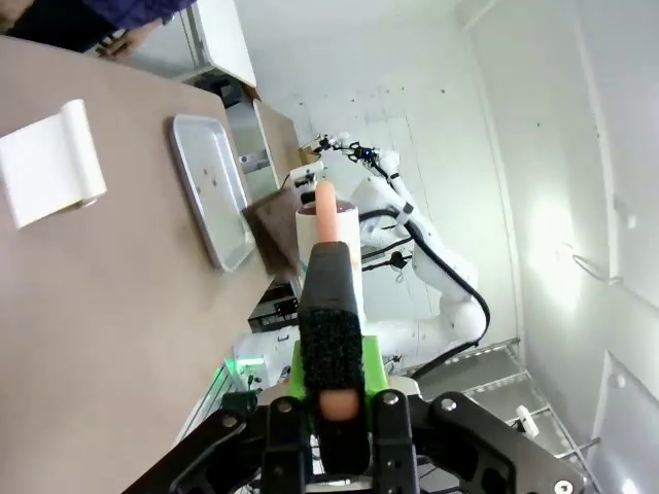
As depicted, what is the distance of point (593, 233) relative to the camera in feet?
7.48

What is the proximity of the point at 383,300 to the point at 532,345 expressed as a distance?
1.87 m

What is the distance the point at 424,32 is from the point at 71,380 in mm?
4390

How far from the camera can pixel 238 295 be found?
86.0 centimetres

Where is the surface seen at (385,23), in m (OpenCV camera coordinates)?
(0.548, -2.703, 3.520)

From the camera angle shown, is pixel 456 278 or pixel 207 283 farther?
pixel 456 278

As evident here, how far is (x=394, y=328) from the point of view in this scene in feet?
3.27

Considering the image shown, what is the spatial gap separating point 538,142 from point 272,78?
285.1 cm

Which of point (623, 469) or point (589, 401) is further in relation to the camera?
point (589, 401)

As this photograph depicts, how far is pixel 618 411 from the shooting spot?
6.968ft

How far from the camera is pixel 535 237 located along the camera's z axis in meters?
3.35

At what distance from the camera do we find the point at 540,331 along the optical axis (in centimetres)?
361.3

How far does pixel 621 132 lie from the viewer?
1673mm

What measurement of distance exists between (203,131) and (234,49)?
71.1cm

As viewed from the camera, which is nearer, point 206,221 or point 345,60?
point 206,221

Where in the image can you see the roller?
[330,227]

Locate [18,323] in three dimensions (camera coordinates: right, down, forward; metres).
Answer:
(-0.312, 0.057, 0.266)

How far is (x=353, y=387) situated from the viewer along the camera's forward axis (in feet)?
0.36
